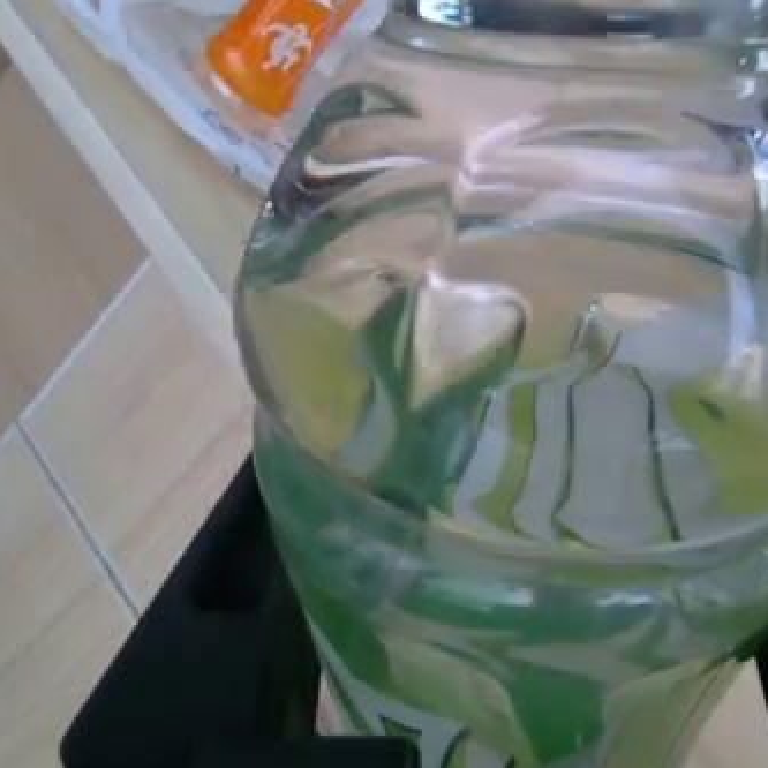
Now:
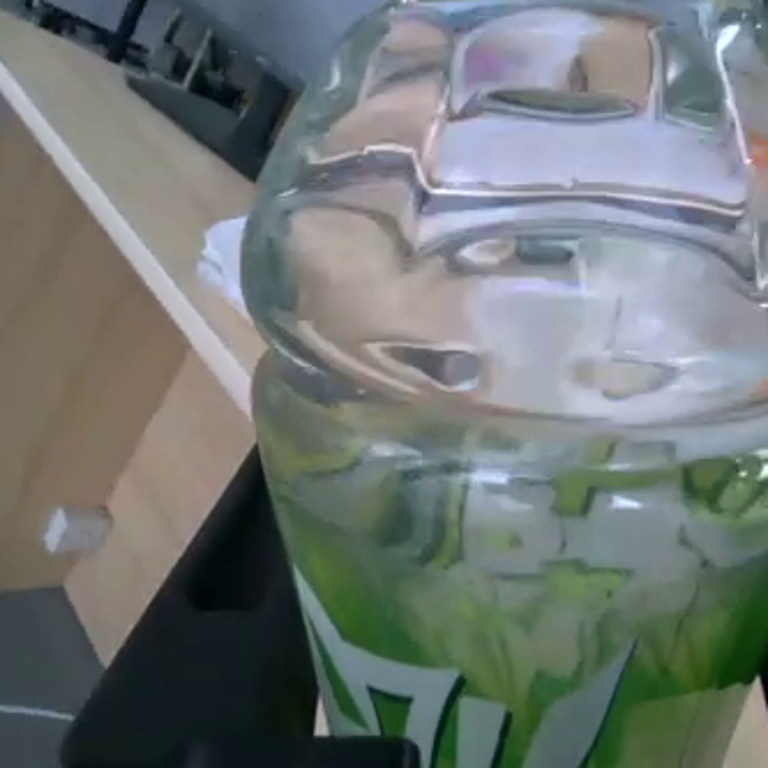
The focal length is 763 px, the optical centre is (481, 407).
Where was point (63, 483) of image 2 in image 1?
out of view
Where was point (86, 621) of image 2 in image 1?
out of view
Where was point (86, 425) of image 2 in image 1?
out of view
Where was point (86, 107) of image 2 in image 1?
out of view
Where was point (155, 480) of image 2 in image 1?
out of view
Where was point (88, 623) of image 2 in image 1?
out of view
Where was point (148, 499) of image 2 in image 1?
out of view
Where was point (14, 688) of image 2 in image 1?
out of view
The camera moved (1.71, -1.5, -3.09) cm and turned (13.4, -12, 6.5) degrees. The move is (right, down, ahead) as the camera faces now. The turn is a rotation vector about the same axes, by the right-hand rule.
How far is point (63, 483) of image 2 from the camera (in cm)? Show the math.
In image 1: out of view, so can't triangulate
Depth by eye ≈ 129.1 cm
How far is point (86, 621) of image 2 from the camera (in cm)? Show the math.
In image 1: out of view, so can't triangulate
Depth by eye ≈ 138.8 cm
